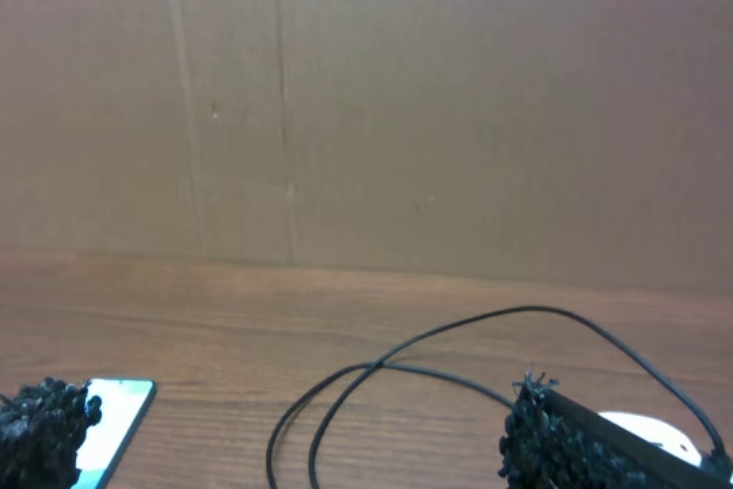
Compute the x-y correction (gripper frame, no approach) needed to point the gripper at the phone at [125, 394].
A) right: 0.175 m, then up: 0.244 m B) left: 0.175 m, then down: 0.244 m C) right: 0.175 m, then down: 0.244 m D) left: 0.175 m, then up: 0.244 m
B)
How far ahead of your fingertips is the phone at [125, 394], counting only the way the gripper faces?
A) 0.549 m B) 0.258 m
B)
